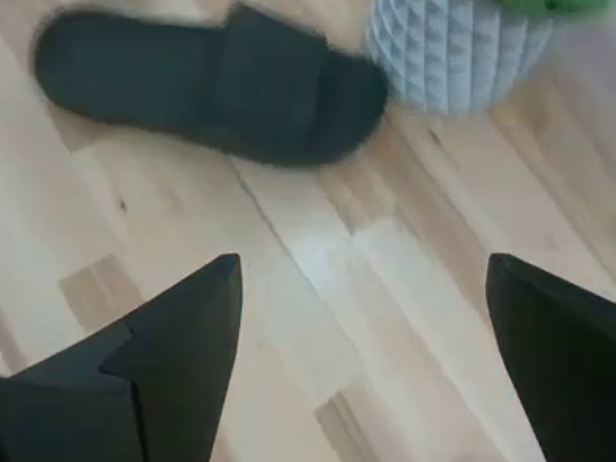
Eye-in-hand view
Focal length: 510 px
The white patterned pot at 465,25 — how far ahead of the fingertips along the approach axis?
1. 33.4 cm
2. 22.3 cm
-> 2. 22.3 cm
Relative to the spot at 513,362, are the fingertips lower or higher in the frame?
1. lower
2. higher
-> 2. higher
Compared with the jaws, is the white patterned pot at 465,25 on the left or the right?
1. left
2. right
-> 2. right
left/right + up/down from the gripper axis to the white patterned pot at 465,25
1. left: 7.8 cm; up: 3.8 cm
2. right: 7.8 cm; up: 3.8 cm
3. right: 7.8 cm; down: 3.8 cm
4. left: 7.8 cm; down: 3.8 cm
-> 2. right: 7.8 cm; up: 3.8 cm
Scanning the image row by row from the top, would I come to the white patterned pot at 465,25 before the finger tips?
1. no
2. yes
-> 2. yes
